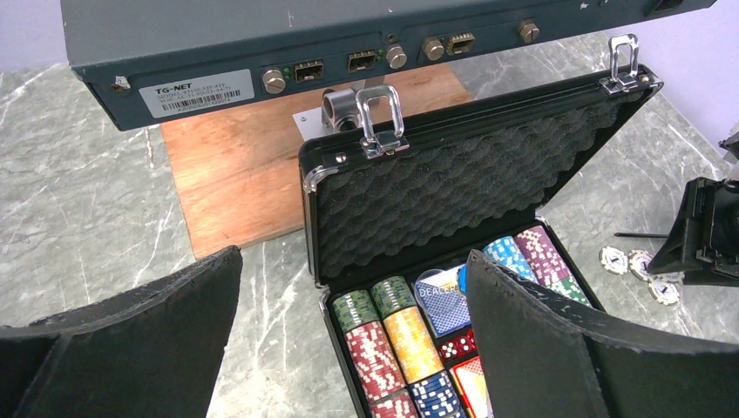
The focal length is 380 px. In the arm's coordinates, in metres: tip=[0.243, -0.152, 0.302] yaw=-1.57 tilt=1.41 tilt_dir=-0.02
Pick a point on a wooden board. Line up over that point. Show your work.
Wooden board: at (232, 145)
Spot straight below the gripper: (326, 363)
Error right in the picture ≈ -0.144 m
Error up in the picture ≈ 0.264 m
Picture right, in the arm's axes = (cos(yaw), sin(yaw)) = (cos(-1.57), sin(-1.57)) = (0.001, -1.000)
Picture up, in the arm's axes = (-sin(yaw), cos(yaw)) = (1.000, 0.001)
Move = error right * picture right + error up * picture up = -0.144 * (0.001, -1.000) + 0.264 * (1.000, 0.001) = (0.264, 0.144) m
New position = tip + move = (0.243, -0.152) + (0.264, 0.144) = (0.507, -0.008) m
Length of the move = sqrt(0.264^2 + 0.144^2) = 0.301 m
Lined up before the move (within 0.02 m)? 0.301 >= 0.02, so no
